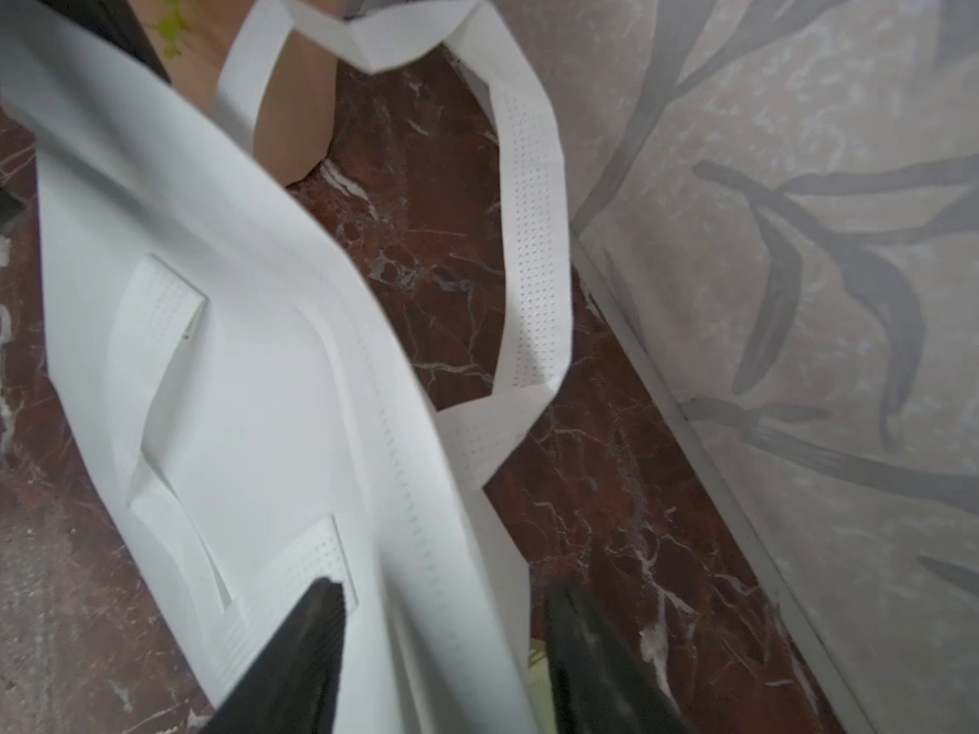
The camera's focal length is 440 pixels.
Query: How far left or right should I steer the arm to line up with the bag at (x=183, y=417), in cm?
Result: left: 10.5 cm
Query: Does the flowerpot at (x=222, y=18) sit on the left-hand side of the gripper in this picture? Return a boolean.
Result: true
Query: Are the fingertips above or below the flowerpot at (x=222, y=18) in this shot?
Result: below
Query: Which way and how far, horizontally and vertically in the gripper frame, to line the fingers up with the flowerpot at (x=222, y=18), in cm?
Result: left: 13.2 cm, up: 13.1 cm
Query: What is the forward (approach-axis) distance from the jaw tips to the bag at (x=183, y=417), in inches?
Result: 3.2 in
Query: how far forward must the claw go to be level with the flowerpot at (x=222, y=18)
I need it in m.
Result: 0.248 m
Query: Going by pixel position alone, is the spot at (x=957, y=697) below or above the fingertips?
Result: below
